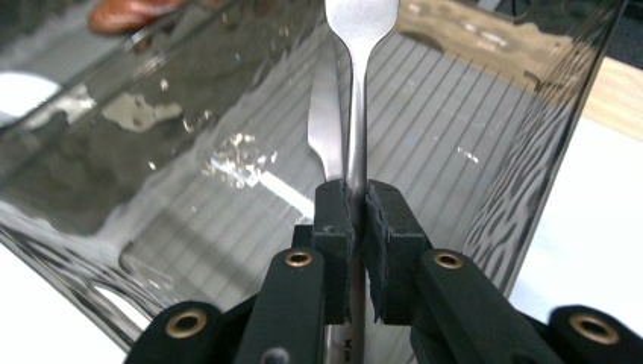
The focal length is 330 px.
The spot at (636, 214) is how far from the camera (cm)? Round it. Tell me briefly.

Its depth is about 18 cm.

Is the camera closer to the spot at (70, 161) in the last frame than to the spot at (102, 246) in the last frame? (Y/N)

Y

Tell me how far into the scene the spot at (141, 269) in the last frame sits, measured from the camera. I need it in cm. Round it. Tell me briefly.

It's about 17 cm away.

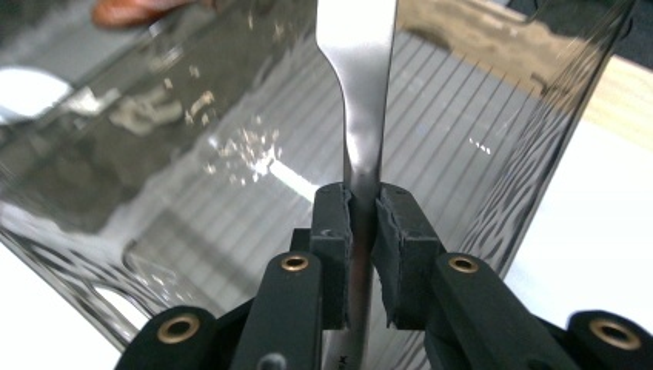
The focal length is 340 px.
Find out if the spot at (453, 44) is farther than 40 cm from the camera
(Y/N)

N

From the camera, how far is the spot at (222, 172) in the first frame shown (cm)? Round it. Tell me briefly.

The camera is 20 cm from the spot at (222, 172) in the first frame shown.

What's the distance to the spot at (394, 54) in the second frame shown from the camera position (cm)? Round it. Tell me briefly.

About 24 cm from the camera.

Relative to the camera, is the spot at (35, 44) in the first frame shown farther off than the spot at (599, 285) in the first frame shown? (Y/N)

Y

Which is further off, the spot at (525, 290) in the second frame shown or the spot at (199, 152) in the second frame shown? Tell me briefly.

The spot at (199, 152) in the second frame shown.

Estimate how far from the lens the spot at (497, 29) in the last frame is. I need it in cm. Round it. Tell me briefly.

The depth is 22 cm.

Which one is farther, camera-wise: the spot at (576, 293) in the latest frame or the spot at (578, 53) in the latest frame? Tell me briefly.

The spot at (578, 53) in the latest frame is the more distant one.

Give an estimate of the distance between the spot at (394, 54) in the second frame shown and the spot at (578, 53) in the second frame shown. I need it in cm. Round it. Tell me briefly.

It comes to 11 cm.

